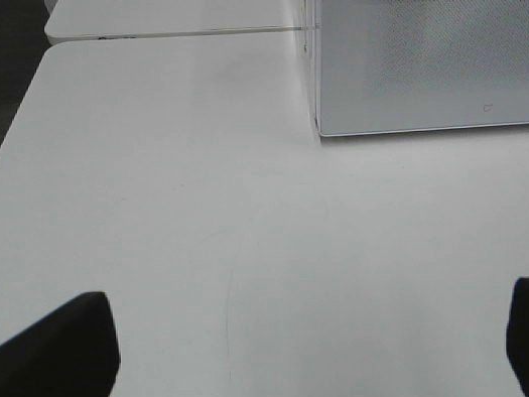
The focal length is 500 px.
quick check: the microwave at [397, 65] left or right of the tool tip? right
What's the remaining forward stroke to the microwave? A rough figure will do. 15 inches
